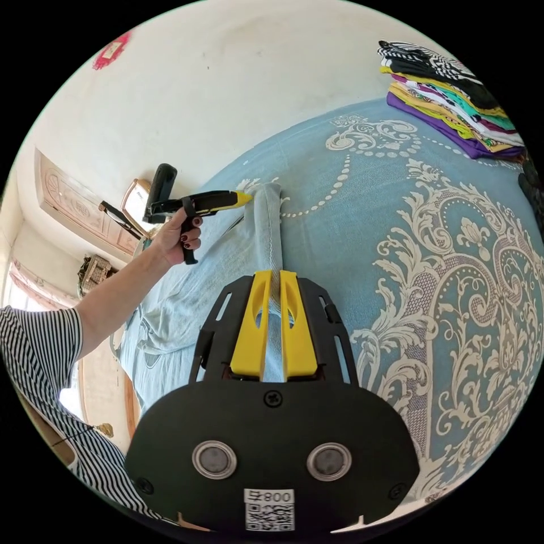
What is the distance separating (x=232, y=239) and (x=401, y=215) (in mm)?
322

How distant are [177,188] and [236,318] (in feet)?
3.52

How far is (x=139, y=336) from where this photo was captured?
49.1 centimetres

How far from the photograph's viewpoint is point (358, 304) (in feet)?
0.53

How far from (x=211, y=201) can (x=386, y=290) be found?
0.28 m

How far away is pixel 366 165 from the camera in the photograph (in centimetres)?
22.9

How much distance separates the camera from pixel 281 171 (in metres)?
0.38

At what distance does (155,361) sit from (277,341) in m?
0.43

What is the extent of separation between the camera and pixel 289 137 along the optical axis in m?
0.45

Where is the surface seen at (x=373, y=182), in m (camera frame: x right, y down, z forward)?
(0.172, -0.156, 0.208)

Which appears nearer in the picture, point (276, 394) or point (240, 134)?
point (276, 394)

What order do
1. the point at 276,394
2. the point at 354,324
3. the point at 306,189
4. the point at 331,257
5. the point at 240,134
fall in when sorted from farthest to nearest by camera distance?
the point at 240,134 → the point at 306,189 → the point at 331,257 → the point at 354,324 → the point at 276,394

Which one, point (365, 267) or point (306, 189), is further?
point (306, 189)

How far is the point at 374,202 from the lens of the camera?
0.20 m

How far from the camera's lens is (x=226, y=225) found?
399 mm

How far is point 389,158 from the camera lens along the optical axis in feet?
0.67

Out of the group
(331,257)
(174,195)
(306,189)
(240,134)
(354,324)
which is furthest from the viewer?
(174,195)

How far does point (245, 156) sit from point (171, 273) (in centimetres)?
58.3

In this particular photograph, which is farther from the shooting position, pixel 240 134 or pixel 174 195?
pixel 174 195

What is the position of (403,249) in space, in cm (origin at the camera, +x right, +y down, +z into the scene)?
(15.9, -3.2, 15.1)

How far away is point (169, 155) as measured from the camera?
0.60 metres

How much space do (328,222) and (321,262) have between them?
70 millimetres

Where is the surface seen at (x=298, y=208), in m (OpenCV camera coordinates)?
(0.050, -0.126, 0.281)
